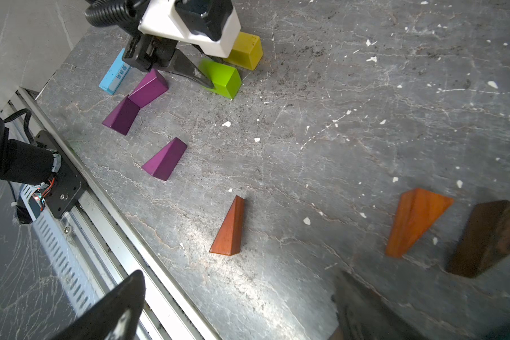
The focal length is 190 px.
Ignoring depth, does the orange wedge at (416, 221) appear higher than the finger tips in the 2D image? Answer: yes
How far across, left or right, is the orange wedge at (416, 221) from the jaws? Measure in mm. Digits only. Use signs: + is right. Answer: 143
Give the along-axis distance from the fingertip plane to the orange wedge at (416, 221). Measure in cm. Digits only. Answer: 6
